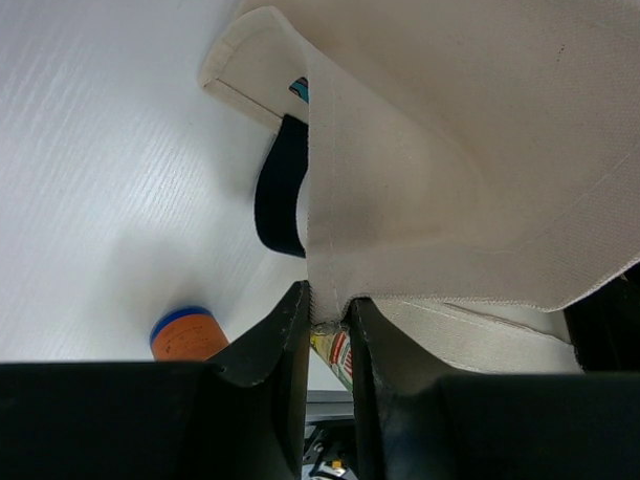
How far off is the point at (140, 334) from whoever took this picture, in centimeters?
32.4 cm.

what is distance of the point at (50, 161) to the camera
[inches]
9.2 in.

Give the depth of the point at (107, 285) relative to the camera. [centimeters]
28.8 cm.

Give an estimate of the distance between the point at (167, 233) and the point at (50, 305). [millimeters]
89 mm.

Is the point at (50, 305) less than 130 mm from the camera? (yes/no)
No.

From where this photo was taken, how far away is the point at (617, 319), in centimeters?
23.5 cm.

